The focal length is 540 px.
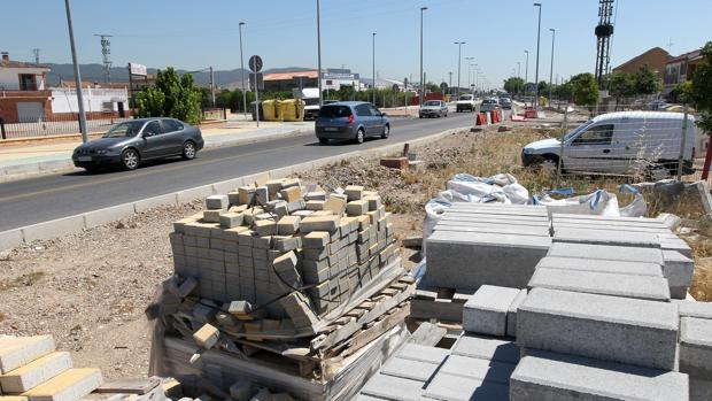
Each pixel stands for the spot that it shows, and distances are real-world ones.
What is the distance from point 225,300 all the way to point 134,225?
5.73 m

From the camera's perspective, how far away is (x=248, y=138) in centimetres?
2675

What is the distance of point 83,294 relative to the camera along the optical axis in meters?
6.98

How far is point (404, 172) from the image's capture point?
45.0 ft

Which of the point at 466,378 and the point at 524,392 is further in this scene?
the point at 466,378

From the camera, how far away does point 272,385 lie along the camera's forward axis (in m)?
4.53

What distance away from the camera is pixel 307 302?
14.7 ft

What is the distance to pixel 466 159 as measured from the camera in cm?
1583

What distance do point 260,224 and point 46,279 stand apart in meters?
4.43

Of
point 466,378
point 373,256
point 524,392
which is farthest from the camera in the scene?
point 373,256

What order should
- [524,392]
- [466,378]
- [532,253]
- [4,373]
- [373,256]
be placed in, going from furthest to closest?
[373,256]
[532,253]
[4,373]
[466,378]
[524,392]

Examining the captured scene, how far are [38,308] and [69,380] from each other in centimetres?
339

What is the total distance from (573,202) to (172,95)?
24.5 metres

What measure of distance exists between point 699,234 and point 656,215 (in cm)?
110

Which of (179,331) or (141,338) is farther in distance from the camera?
(141,338)

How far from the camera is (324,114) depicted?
23.8 meters

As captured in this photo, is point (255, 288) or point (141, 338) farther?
point (141, 338)

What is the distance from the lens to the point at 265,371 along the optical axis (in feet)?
14.9

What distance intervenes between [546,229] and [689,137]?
32.5 ft

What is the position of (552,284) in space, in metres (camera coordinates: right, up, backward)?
(1.05, -0.45, -2.87)

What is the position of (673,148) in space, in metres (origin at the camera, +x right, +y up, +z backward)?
(7.35, 1.20, -12.46)

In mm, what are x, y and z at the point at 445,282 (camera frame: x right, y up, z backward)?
(801, -734, -4848)

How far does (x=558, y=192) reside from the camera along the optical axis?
9.22m
